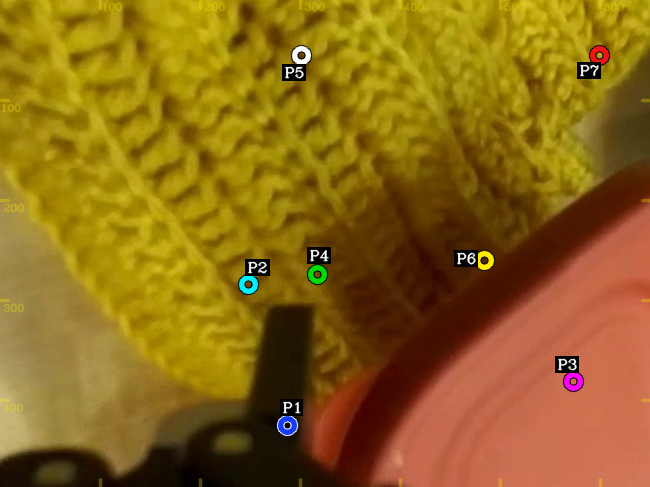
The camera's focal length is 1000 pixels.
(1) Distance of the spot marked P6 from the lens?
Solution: 23.9 centimeters
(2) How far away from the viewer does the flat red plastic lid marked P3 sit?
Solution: 21.3 centimeters
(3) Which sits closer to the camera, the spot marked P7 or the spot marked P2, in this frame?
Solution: the spot marked P2
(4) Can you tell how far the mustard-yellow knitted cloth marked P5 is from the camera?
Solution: 19.2 centimeters
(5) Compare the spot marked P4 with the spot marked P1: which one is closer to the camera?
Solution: the spot marked P1
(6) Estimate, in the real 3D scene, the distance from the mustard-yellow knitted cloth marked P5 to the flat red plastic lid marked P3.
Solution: 9.1 centimeters
